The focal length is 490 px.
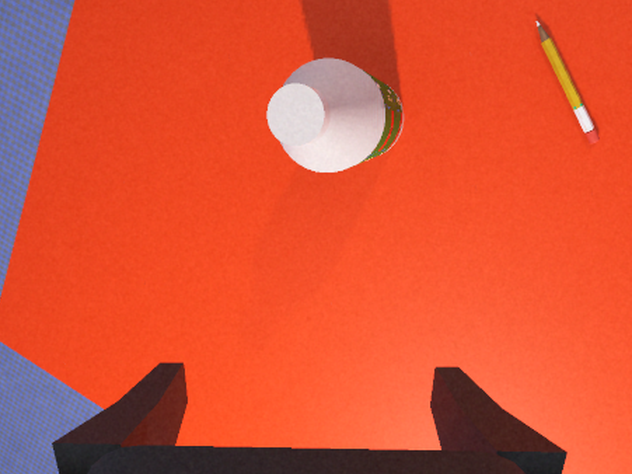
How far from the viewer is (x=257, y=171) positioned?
0.492 meters

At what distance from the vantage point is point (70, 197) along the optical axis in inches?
21.85

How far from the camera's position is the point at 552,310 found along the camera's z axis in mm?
447

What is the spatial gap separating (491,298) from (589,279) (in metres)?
0.082

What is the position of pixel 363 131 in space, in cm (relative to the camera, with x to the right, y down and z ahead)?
(2.8, -6.2, 29.5)

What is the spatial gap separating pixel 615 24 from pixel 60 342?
65.7 centimetres

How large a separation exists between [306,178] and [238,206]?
77 mm

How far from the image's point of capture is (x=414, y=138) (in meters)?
0.447

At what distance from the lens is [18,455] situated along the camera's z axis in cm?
187.7

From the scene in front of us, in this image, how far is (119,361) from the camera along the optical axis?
0.588m

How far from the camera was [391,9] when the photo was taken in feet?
1.413

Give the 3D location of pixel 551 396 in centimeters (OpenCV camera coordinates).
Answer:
(22.2, 15.0, 46.3)

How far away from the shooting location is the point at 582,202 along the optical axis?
0.423 meters

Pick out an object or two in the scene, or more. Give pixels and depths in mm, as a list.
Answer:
- bottle (346, 121): 281 mm
- pencil (568, 86): 402 mm
